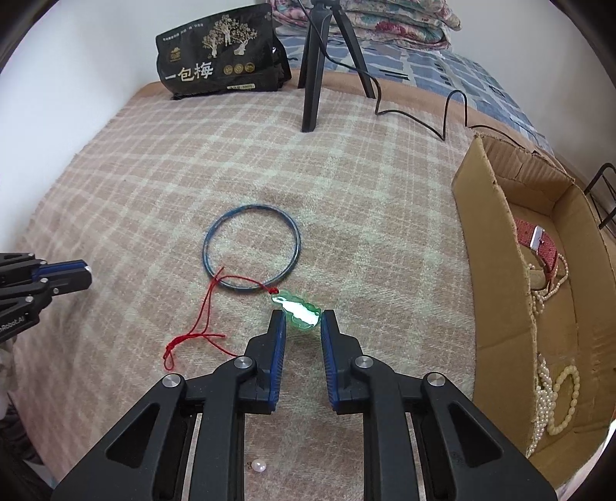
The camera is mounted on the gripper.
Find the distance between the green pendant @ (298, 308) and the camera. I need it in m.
0.125
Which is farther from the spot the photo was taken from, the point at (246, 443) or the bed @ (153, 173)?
bed @ (153, 173)
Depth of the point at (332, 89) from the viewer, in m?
0.287
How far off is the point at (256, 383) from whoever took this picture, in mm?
72
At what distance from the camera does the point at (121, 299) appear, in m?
0.147
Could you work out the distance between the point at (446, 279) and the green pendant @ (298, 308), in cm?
10.3
